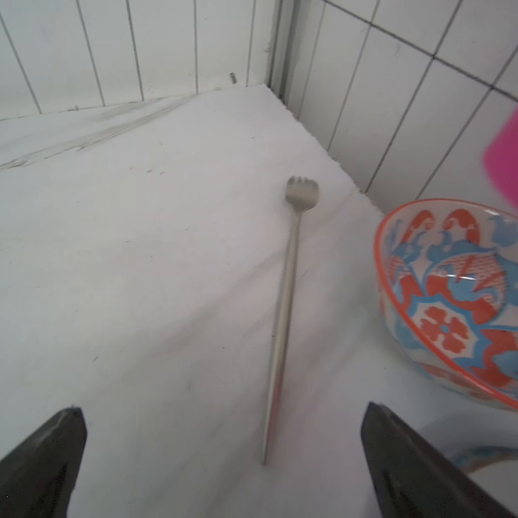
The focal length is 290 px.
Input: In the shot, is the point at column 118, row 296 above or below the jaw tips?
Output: above
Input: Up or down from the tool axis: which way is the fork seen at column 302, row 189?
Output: up
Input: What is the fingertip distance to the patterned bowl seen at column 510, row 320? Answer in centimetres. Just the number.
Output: 18.7
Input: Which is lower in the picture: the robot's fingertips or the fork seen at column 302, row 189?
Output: the robot's fingertips
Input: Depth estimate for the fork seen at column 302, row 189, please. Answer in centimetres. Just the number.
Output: 26.3
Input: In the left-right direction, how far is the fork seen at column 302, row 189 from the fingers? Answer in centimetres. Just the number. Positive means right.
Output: +6.9
